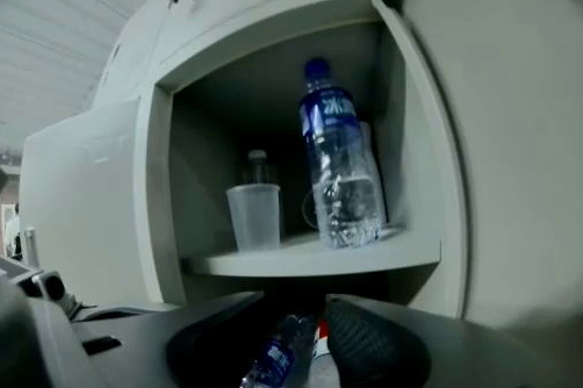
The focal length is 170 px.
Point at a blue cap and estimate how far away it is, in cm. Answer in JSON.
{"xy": [316, 69], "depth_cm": 18.8}
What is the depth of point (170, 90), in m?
0.162
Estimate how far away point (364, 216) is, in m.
0.162
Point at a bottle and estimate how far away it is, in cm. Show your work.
Location: (345, 199)
Edge pixels: (309, 157), (363, 148)
Apparent size = √((363 − 309)² + (157 − 148)²) = 55 px
Actual size ≈ 5.7 cm
Depth = focal length × actual size ÷ apparent size = 170 × 5.7 ÷ 55 = 17.6 cm
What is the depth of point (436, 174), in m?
0.123
